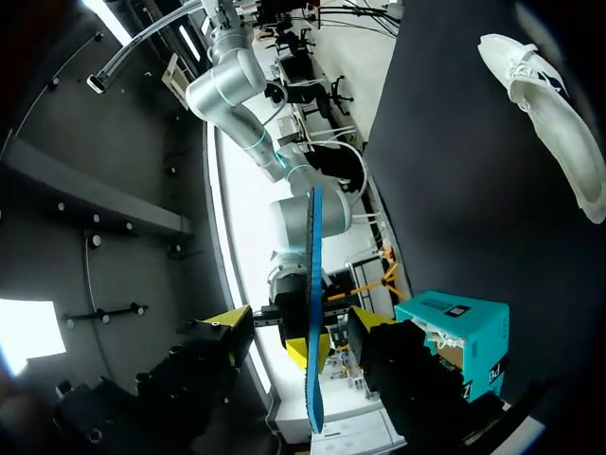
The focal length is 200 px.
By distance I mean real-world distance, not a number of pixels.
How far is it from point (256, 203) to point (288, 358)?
9.248 feet

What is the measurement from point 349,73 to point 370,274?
3059 mm

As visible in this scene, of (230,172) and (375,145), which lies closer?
(375,145)

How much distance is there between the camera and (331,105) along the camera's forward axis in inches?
131.67

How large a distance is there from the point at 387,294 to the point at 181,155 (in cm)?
465.8

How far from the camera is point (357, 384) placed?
259.1 centimetres

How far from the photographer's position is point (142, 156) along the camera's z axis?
2.278 metres

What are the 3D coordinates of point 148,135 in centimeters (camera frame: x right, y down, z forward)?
(-266.7, -169.9, 241.6)

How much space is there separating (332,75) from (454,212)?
11.266 ft

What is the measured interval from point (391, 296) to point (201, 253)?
3250 mm

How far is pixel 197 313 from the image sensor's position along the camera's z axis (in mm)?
2843

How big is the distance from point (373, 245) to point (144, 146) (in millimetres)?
4192

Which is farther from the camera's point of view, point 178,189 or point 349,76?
point 178,189

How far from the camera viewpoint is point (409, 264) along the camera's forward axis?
29.84 inches

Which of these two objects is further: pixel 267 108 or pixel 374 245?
pixel 267 108

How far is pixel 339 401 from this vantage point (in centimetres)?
243.7

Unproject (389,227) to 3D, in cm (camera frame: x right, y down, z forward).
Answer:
(42.1, -2.6, 88.7)

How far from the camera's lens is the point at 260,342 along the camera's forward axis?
10.221 ft

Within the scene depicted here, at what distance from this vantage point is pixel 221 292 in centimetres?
292.5

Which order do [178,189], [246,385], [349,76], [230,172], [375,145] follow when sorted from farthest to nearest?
[230,172] > [178,189] > [246,385] > [349,76] > [375,145]

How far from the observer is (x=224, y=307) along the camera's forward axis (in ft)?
9.462

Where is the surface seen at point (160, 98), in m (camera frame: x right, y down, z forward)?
(-2.872, -2.745, 2.616)

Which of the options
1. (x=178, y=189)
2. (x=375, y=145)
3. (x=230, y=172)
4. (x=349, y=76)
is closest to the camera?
(x=375, y=145)
